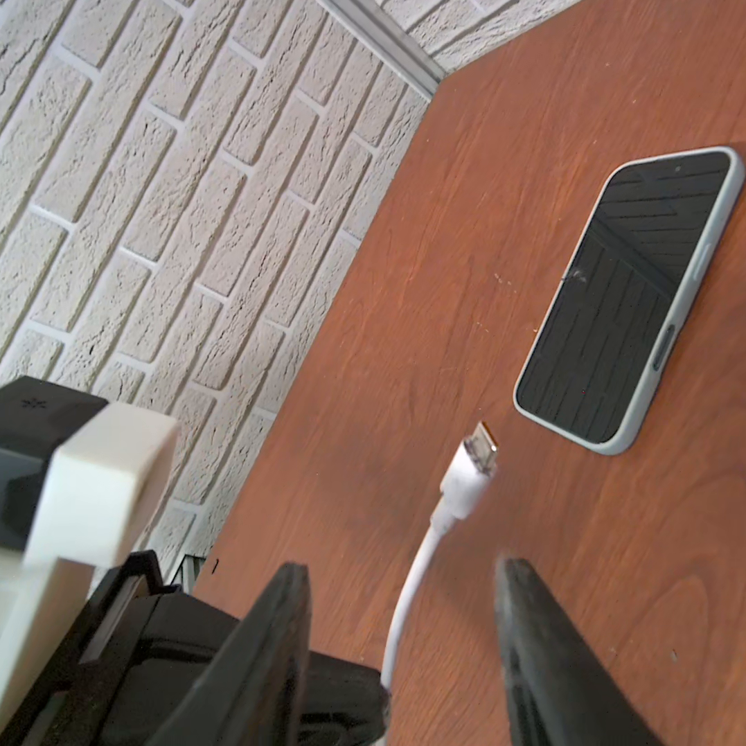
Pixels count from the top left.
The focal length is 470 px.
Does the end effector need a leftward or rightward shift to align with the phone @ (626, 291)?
Looks like right.

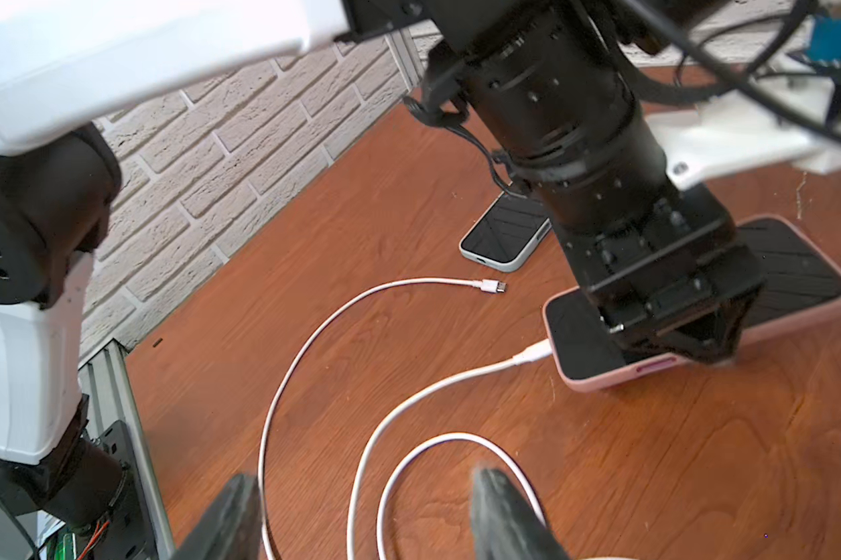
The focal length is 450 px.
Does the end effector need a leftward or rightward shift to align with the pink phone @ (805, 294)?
Looks like right.

